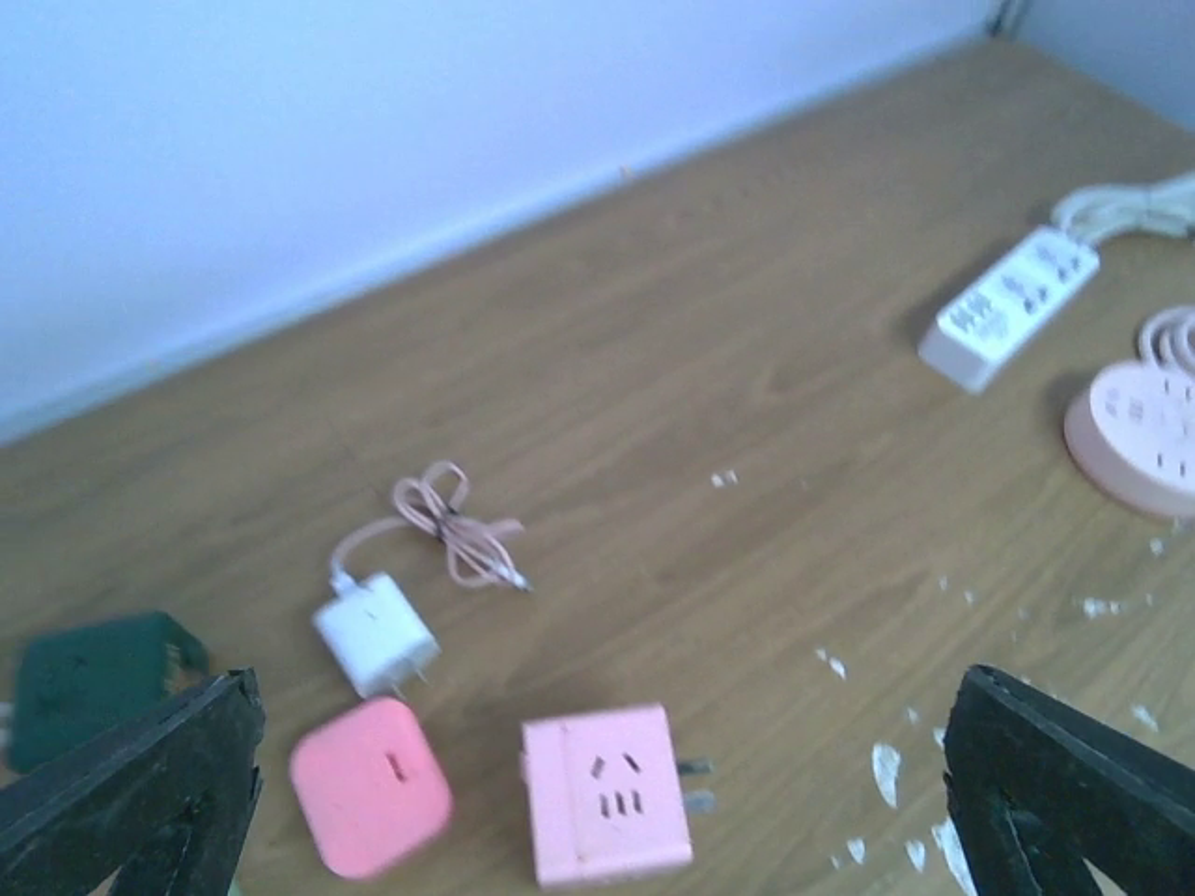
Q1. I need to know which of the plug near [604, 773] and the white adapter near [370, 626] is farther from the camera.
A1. the white adapter

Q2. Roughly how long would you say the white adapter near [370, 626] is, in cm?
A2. 6.1 centimetres

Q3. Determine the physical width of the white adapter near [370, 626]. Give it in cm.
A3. 4.1 centimetres

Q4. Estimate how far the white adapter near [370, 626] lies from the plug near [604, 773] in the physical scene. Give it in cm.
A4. 13.5 centimetres

